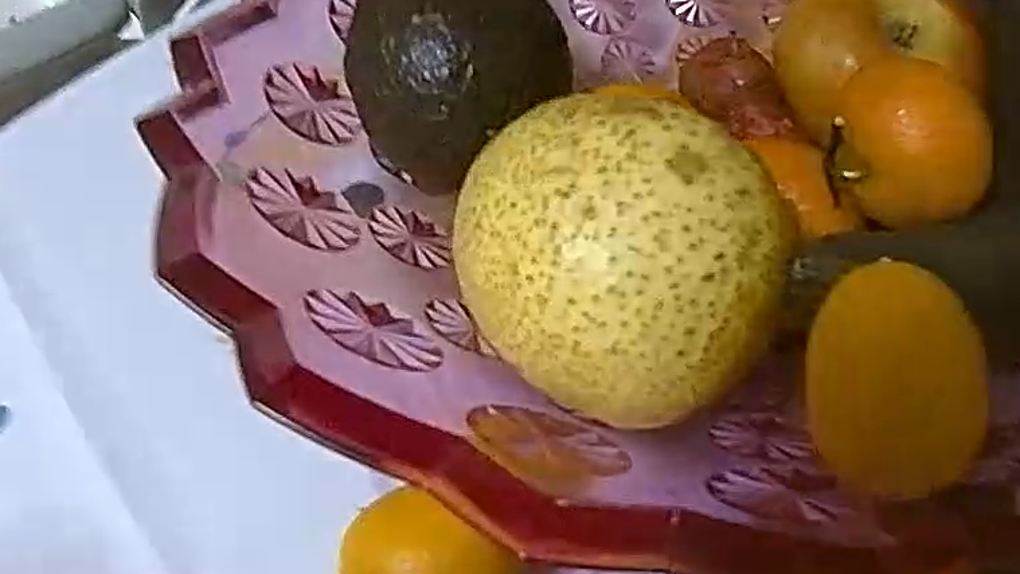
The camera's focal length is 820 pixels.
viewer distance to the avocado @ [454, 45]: 17.5 cm
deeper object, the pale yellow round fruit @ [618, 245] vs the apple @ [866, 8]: The apple
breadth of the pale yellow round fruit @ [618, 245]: 6.2 cm
